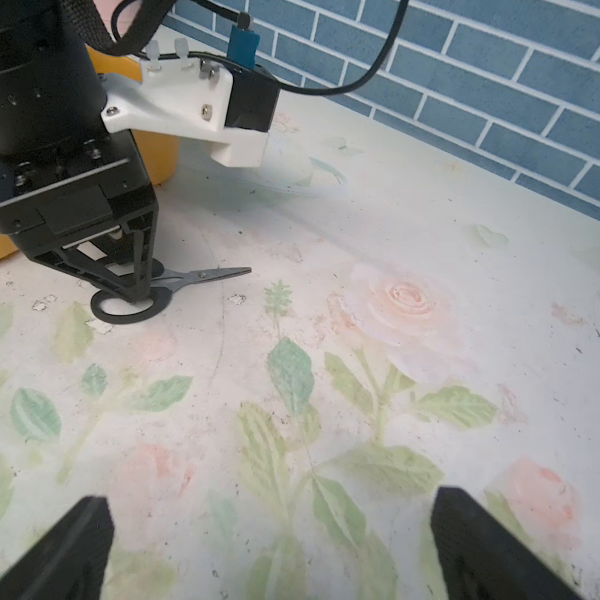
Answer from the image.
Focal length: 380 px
The lateral move that lines the hand up with the shorter scissors is 70 mm to the left.
In the gripper's forward direction, the gap from the tips to the shorter scissors measures 194 mm.
